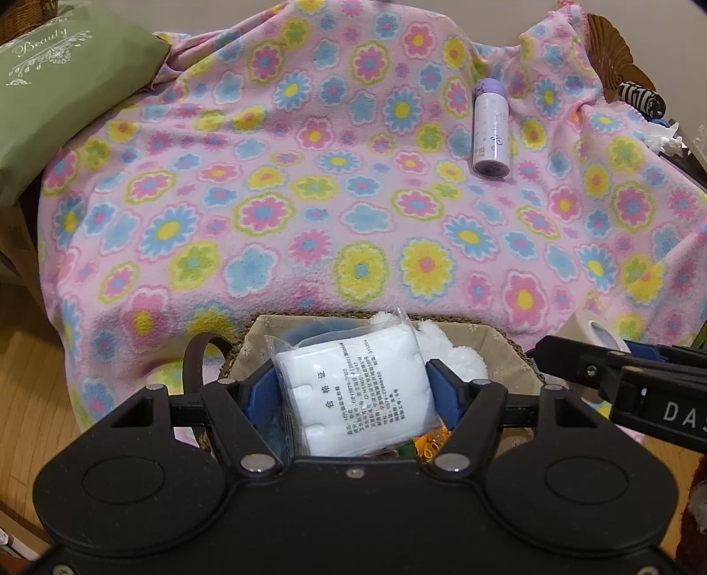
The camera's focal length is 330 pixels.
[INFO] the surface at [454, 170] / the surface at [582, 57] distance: 35 cm
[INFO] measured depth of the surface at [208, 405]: 8 cm
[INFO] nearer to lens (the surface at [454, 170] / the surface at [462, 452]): The surface at [462, 452]
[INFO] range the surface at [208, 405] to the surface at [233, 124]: 51 cm
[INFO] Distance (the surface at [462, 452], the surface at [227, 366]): 18 cm
